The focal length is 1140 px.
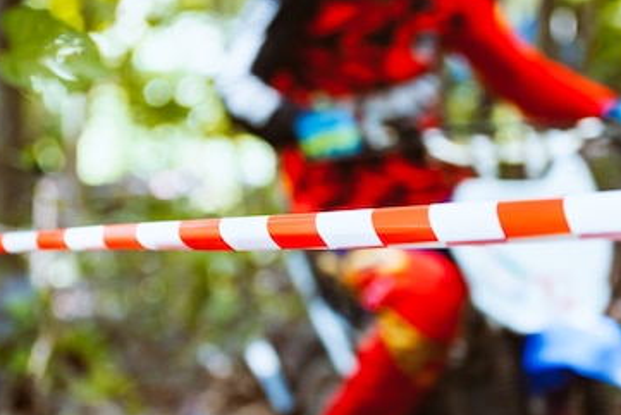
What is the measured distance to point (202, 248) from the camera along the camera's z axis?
187cm

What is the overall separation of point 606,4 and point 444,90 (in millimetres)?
2474

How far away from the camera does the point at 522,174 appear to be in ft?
10.6

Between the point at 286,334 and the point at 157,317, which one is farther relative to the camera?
the point at 157,317

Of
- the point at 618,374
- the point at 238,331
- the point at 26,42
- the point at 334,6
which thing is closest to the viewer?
the point at 26,42

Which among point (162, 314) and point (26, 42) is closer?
point (26, 42)

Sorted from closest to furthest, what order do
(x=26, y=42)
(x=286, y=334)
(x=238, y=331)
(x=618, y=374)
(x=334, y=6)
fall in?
1. (x=26, y=42)
2. (x=618, y=374)
3. (x=334, y=6)
4. (x=286, y=334)
5. (x=238, y=331)

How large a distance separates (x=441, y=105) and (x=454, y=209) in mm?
3751

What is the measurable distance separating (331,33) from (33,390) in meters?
1.56

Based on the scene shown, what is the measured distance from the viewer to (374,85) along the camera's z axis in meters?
3.42

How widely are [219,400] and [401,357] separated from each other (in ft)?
9.50

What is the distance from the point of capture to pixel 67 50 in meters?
2.13

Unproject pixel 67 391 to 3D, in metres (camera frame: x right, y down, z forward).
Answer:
(-0.95, 0.72, 4.49)

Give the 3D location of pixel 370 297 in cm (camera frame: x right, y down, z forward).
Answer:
(15, 23, 290)

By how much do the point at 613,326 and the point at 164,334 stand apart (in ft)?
16.0

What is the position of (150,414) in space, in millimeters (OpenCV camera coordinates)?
(-784, 1013, 5587)

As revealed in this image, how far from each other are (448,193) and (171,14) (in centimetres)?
205

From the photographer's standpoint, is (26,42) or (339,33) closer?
(26,42)

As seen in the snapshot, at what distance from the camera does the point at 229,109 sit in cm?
312

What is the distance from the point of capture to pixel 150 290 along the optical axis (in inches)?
304

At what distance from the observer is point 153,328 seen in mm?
7193

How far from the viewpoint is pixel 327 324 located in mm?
3395

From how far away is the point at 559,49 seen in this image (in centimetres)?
696
